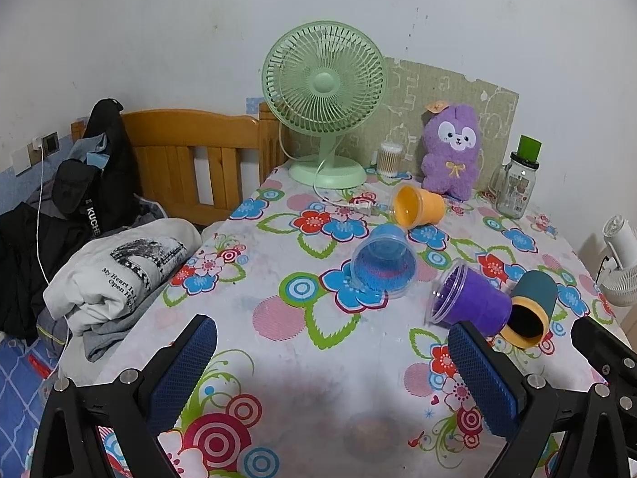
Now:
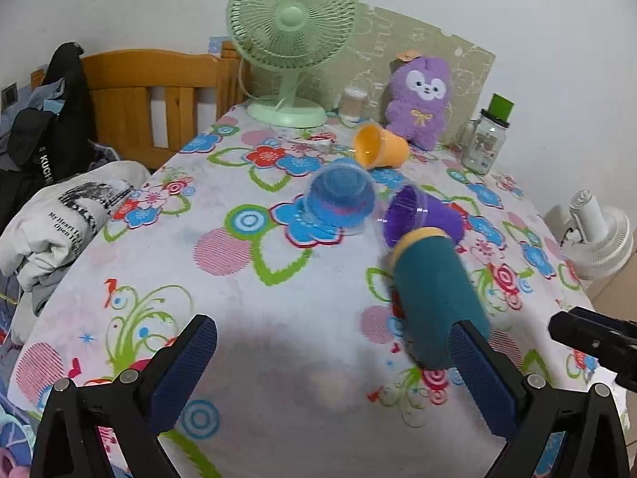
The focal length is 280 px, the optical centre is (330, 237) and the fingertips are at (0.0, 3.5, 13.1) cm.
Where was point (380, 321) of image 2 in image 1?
[421, 376]
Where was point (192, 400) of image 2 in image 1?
[253, 446]
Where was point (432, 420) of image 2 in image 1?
[465, 461]
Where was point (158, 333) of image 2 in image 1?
[223, 391]
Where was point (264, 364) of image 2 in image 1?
[316, 416]
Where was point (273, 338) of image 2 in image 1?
[324, 394]
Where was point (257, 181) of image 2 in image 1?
[306, 248]
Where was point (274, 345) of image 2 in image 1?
[326, 400]
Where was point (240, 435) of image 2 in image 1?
[295, 476]
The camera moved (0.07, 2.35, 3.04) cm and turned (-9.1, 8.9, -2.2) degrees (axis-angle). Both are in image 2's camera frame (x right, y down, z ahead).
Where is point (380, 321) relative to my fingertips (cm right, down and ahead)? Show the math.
Same point in image 1: (421, 376)
Lens distortion: too large to triangulate
Depth by eye ≈ 23.0 cm
Right of the camera ≈ 4.3 cm
Down from the camera ≈ 7.2 cm
From the fingertips = (right, down, depth) - fingertips = (4.3, 7.2, 23.0) - (0.0, 3.5, 13.1) = (4.3, 3.7, 9.9) cm
If I closed now, would that point be between the fingertips? no
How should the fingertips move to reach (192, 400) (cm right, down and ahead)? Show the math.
Same point in image 1: (253, 446)
Lens distortion: too large to triangulate
Depth by eye ≈ 14.6 cm
Right of the camera ≈ -9.2 cm
Down from the camera ≈ 10.8 cm
From the fingertips = (right, down, depth) - fingertips = (-9.2, 10.8, 14.6) - (0.0, 3.5, 13.1) = (-9.2, 7.3, 1.5) cm
If I closed now, would that point be between the fingertips? no
